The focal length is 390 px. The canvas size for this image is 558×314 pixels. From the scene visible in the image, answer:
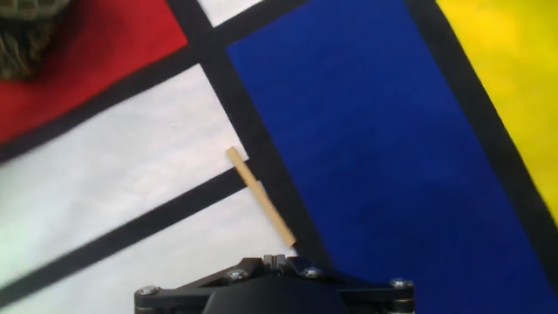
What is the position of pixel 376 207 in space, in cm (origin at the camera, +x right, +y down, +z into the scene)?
(8.3, 4.7, 34.5)

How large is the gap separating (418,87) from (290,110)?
0.375 ft

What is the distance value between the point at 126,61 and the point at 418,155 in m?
0.27

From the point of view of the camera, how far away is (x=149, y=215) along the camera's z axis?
352mm

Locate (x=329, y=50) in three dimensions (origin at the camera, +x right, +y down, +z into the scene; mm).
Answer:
(42, -92, 351)

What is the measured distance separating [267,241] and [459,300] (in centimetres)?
17.3

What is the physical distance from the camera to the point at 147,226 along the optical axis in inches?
13.84

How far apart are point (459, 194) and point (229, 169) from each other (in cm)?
20.2

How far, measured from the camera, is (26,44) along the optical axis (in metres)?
0.33

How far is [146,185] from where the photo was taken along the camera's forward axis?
353 mm

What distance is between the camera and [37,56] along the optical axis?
34.4cm

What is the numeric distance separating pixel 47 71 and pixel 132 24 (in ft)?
0.29

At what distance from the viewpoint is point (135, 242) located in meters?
0.35

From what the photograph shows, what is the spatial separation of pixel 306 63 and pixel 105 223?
0.23 m

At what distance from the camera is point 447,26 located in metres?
0.35

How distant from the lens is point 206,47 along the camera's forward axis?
355 millimetres

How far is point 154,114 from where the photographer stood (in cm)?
35.5

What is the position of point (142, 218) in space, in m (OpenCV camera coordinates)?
(-0.124, 0.058, 0.352)
